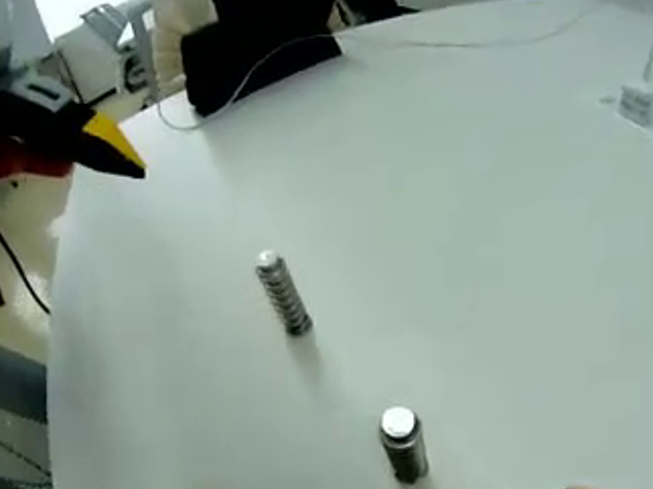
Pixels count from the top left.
1. Is the point at [469, 339] nearer to the camera than the point at [88, 51], or the other way round?
That's the point at [469, 339].
2. Tell me whether the point at [520, 264] is closer to the camera than the point at [439, 212]. Return a boolean.
True
3. please estimate depth for the point at [542, 31]
[millimetres]
579 millimeters from the camera.
